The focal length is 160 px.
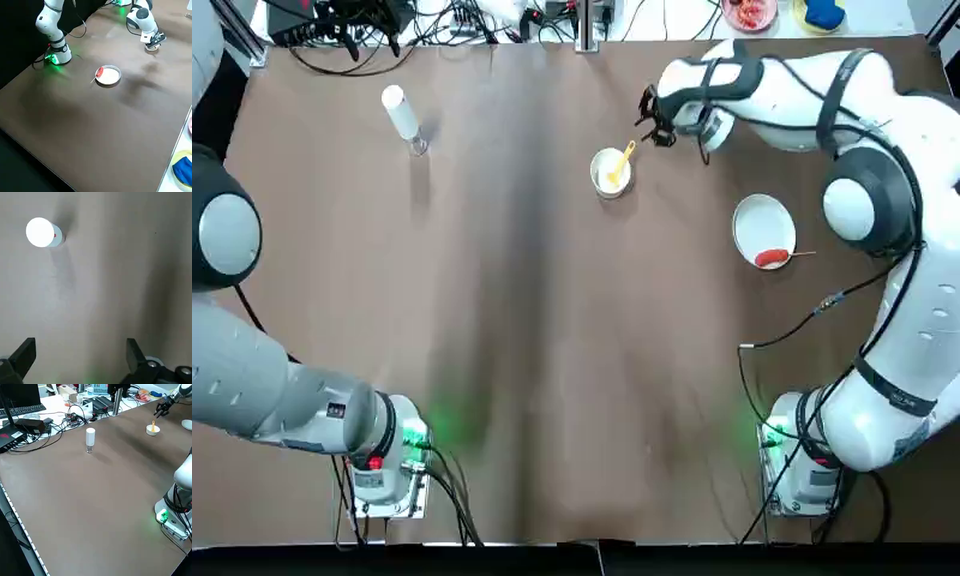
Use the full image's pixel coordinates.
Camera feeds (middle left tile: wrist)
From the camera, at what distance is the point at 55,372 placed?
2.057ft

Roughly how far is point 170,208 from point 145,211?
0.252ft

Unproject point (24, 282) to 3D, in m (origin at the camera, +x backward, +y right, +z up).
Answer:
(-0.523, -0.245, 0.020)

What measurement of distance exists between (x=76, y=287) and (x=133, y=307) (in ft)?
0.720

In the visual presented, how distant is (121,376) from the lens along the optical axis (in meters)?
0.650

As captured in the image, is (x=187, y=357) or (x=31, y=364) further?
(x=187, y=357)

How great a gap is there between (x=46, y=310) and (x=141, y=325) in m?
0.359

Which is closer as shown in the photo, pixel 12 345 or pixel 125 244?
pixel 125 244

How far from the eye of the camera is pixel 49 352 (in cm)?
60.0

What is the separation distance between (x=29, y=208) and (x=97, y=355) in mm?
573

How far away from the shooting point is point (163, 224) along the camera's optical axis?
1.652ft

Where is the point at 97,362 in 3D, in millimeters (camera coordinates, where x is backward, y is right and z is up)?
(-625, 7, -302)

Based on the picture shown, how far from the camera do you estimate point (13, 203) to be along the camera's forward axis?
45.9 cm

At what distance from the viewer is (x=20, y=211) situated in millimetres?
466

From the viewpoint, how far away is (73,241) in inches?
19.66

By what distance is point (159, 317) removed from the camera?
0.590 meters
